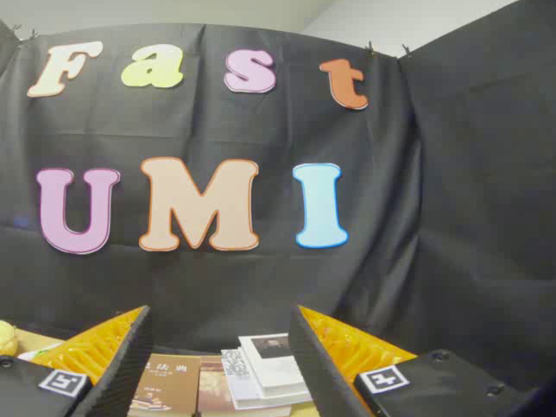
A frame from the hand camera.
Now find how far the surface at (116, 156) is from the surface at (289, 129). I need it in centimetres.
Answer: 58.8
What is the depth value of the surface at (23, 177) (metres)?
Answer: 0.668
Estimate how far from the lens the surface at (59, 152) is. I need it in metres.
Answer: 0.728
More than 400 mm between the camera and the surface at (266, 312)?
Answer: yes
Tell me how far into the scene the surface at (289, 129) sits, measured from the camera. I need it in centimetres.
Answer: 93.1
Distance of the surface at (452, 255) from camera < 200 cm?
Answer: yes
